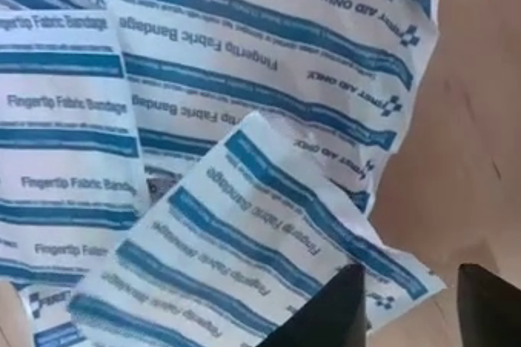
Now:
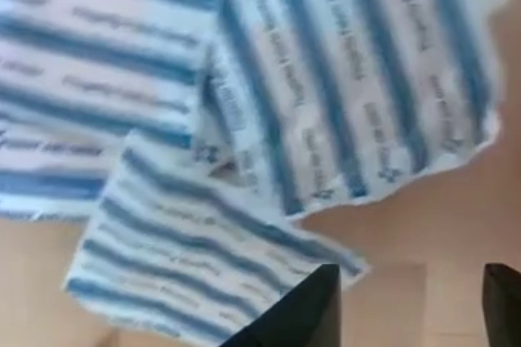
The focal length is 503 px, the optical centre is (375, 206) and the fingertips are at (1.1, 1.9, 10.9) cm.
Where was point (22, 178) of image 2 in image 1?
[68, 329]
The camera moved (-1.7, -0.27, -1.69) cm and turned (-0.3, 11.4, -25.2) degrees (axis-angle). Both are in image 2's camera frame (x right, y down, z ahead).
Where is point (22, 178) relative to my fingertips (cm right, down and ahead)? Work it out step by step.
In image 1: (68, 329)
Lens distortion: small
Corrected for the turn = (68, 329) rotated by (0.3, -11.4, 25.2) degrees = (-117, 156)
Parallax in x = -117 - 22 = -139 px
Pixels from centre = -117 - 375 = -492 px
Depth = (focal length * move right - pixels from centre * move ahead) / parallax = (503 * (-1.7) - (-492) * (-1.69)) / (-139) = (-855.1 - 831.48) / (-139) = -1686.58 / (-139) = 12.1 cm
Right of the camera = (x - centre x) * depth / focal length = (22 - 375) * 12.1 / 503 = -8.5 cm
Down from the camera = (y - centre y) * depth / focal length = (178 - 206) * 12.1 / 503 = -0.7 cm
Offset = (right, down, depth) - fingertips = (-8.5, -0.7, 12.1) - (1.1, 1.9, 10.9) = (-9.6, -2.6, 1.2) cm
Is that point where the fingertips would close? no
